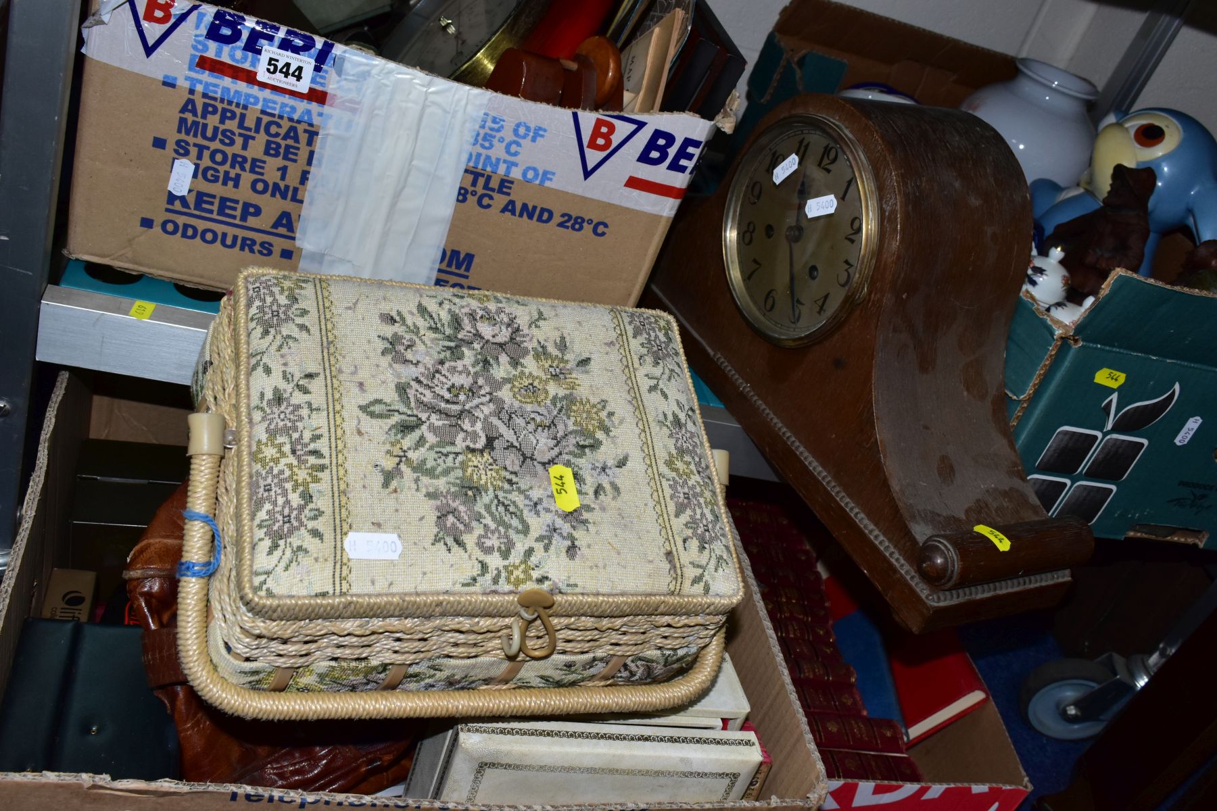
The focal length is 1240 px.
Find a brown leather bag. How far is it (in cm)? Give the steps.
Position in the image: (235, 734)
Edges: (123, 576), (371, 793)
Span in pixels = √((371 − 123)² + (793 − 576)²) = 330 px
Real span ≈ 19.3 cm
Depth = focal length × real span / span in pixels = 1240 × 19.3 / 330 = 72.5 cm
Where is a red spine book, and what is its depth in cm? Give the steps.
Position in the image: (934, 681)
Edges: (925, 635), (941, 727)
Span in pixels = √((941 − 925)² + (727 − 635)²) = 93 px
Real span ≈ 7.4 cm
Depth = focal length × real span / span in pixels = 1240 × 7.4 / 93 = 98.7 cm
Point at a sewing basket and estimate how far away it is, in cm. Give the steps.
Position in the image: (445, 507)
Edges: (193, 478), (733, 546)
Span in pixels = √((733 − 193)² + (546 − 478)²) = 544 px
Real span ≈ 27.4 cm
Depth = focal length × real span / span in pixels = 1240 × 27.4 / 544 = 62.5 cm
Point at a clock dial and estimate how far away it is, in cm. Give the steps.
Position in the image: (798, 230)
Edges: (789, 342), (808, 115)
Span in pixels = √((808 − 789)² + (342 − 115)²) = 228 px
Real span ≈ 14.8 cm
Depth = focal length × real span / span in pixels = 1240 × 14.8 / 228 = 80.5 cm
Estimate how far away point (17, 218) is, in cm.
68.6
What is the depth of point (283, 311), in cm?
63.9
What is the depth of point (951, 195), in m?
0.751
